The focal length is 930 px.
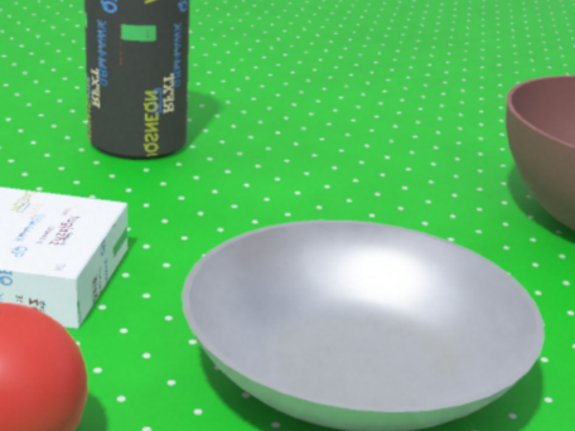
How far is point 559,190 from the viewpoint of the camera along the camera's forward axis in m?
0.532

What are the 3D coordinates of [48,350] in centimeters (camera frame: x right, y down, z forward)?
(-8.4, 4.8, 33.3)

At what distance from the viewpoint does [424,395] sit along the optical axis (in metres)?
0.405

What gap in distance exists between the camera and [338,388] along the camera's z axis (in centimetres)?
40.5

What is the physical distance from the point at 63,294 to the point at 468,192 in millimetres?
297

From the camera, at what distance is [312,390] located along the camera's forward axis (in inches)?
15.88

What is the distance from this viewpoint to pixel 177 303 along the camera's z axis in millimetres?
468

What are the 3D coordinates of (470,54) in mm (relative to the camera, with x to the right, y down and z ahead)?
(184, -161, 931)

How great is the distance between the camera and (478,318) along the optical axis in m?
0.439

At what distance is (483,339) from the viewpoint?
428 mm

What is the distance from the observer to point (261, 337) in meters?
0.434

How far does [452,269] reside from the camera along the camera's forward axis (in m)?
0.460

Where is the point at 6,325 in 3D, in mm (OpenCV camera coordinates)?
(-99, 39, 334)
